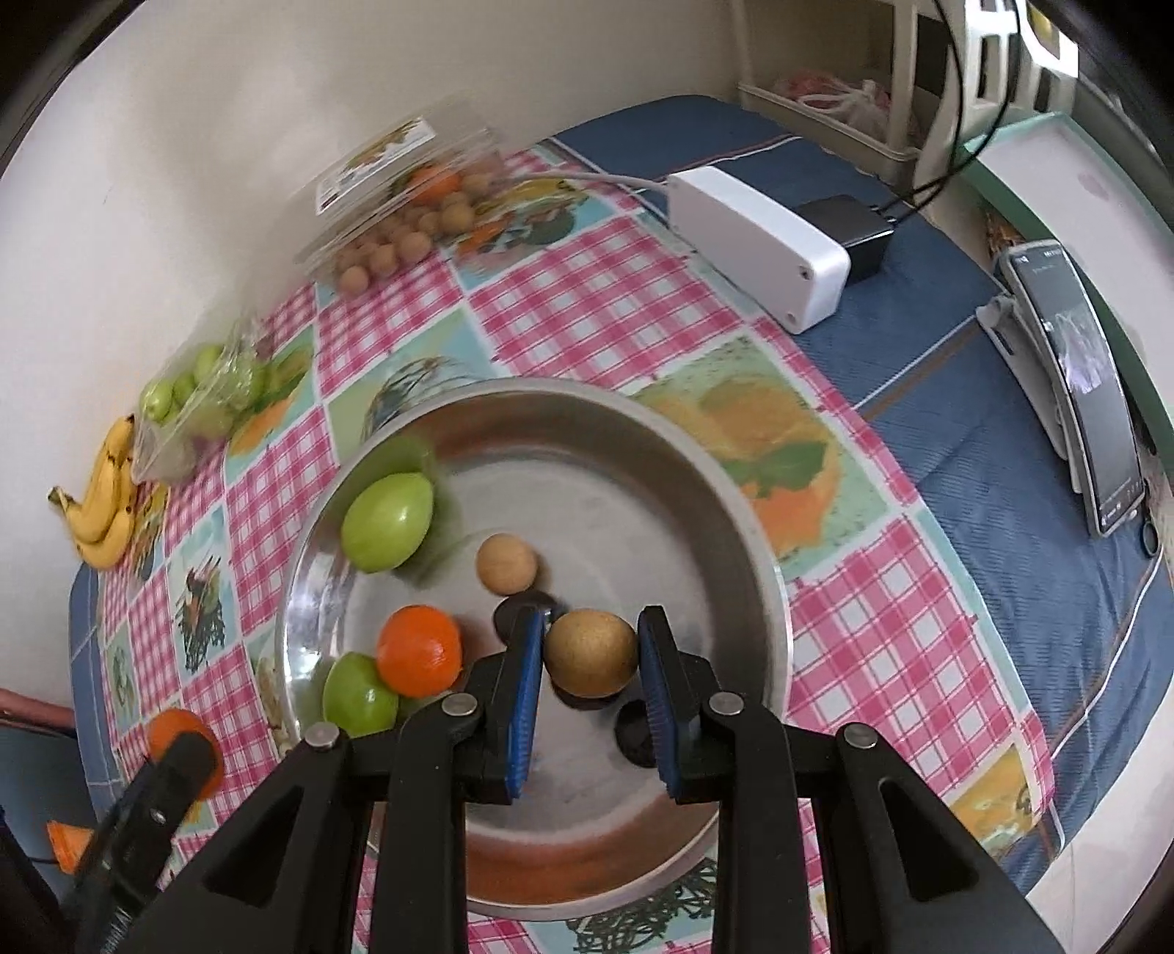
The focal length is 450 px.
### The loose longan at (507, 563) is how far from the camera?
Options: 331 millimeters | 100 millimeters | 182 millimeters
182 millimeters

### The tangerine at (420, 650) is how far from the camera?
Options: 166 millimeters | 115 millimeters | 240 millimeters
166 millimeters

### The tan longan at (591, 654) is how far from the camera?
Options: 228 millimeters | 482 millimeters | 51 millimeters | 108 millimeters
108 millimeters

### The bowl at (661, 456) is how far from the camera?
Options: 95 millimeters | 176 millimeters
176 millimeters

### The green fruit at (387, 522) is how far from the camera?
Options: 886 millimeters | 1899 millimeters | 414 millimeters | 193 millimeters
193 millimeters

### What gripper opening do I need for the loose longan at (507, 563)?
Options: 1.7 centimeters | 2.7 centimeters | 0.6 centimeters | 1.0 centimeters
2.7 centimeters

